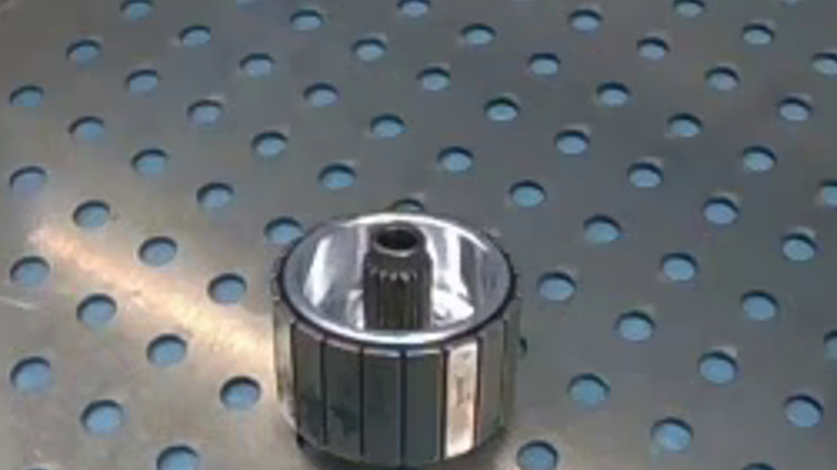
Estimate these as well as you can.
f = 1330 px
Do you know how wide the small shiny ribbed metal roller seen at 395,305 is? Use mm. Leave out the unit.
36
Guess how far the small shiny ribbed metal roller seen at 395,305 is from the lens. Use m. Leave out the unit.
0.195
